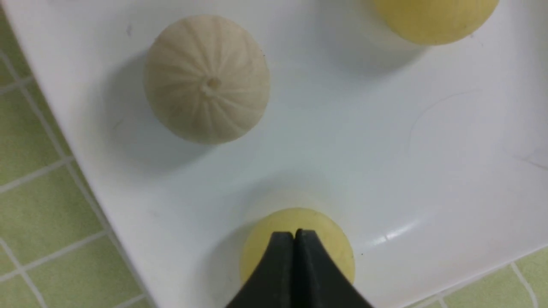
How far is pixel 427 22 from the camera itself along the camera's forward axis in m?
0.16

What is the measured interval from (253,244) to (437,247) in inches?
4.15

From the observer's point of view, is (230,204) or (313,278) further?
(230,204)

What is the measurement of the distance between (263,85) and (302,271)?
0.09 m

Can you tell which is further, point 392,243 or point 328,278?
point 392,243

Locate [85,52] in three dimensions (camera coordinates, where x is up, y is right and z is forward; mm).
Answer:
(47, -84, 171)

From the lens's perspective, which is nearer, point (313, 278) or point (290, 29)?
point (313, 278)

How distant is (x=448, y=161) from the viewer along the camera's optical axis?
0.21m

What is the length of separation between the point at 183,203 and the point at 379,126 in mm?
107

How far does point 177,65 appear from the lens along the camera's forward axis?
14.5cm

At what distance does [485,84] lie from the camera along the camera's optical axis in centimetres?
20.3

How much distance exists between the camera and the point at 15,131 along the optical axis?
183 mm

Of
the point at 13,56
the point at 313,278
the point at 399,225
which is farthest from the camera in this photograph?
the point at 399,225

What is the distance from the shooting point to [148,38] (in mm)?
176

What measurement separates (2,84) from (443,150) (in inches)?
8.63

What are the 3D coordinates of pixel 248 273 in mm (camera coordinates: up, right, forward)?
(-52, -12, 175)

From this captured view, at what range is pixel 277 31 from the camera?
18.4 centimetres

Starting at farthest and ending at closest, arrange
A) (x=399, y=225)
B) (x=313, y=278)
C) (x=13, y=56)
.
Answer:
(x=399, y=225), (x=13, y=56), (x=313, y=278)

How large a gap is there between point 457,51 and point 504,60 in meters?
0.03

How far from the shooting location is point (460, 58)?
0.653 feet

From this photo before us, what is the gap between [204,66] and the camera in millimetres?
144

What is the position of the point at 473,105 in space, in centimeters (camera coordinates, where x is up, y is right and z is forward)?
(2.8, 10.4, 20.4)

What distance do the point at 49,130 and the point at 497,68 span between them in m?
0.23
